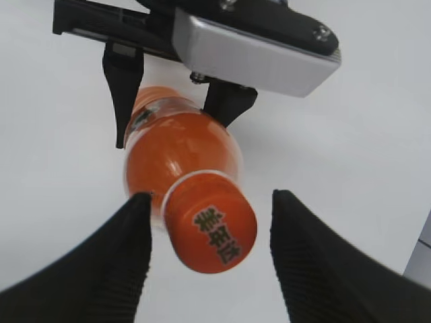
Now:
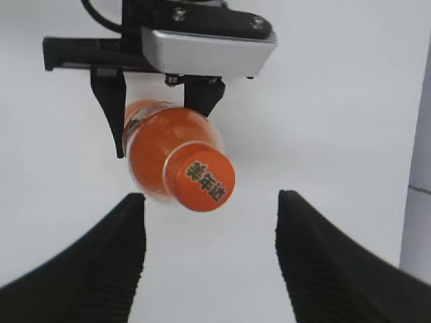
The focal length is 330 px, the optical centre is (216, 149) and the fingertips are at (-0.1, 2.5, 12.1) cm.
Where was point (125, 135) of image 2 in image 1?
[130, 126]
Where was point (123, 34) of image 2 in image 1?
[153, 10]
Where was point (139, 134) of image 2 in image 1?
[147, 135]
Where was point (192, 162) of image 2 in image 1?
[205, 206]
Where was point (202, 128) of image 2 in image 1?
[222, 147]
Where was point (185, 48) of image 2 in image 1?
[226, 49]
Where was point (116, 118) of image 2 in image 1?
[124, 107]
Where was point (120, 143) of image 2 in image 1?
[122, 133]
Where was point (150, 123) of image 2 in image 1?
[162, 126]
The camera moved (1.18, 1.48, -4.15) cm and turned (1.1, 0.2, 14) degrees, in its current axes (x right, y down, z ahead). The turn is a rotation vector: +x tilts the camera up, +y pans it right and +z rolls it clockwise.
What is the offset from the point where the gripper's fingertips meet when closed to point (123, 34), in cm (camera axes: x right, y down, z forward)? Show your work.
Match in image 1: (153, 10)
Lens distortion: small
With the camera's turn undone = (153, 10) rotated by (-1.1, -0.2, -14) degrees = (121, 37)
Shift in y = 37 - 34 = 3 px, too small to triangulate
Estimated depth ≈ 23.0 cm
Right of the camera = (x - centre x) · depth / focal length = (123 - 216) · 23.0 / 330 = -6.5 cm
Down from the camera = (y - centre y) · depth / focal length = (34 - 149) · 23.0 / 330 = -8.0 cm
From the fingertips = (right, down, depth) - fingertips = (-6.5, -8.0, 23.0) - (-0.1, 2.5, 12.1) = (-6.4, -10.5, 10.9) cm
Would the fingertips close on that exact spot? no
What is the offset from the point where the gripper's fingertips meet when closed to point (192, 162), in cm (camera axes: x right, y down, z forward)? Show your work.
Match in image 1: (205, 206)
Lens distortion: small
With the camera's turn undone = (205, 206) rotated by (-1.1, -0.2, -14) degrees = (219, 214)
Shift in y = 214 - 162 = 52 px
Pixels from centre = 214 - 149 = 65 px
Depth = (focal length · move down - pixels from centre · move ahead) / shift = (330 · 1.48 - 65 · (-4.15)) / 52 = (488.4 - (-269.75)) / 52 = 758.15 / 52 = 14.6 cm
Right of the camera = (x - centre x) · depth / focal length = (192 - 216) · 14.6 / 330 = -1.1 cm
Down from the camera = (y - centre y) · depth / focal length = (162 - 149) · 14.6 / 330 = 0.6 cm
From the fingertips = (right, down, depth) - fingertips = (-1.1, 0.6, 14.6) - (-0.1, 2.5, 12.1) = (-1.0, -1.9, 2.5) cm
Would the fingertips close on that exact spot? no
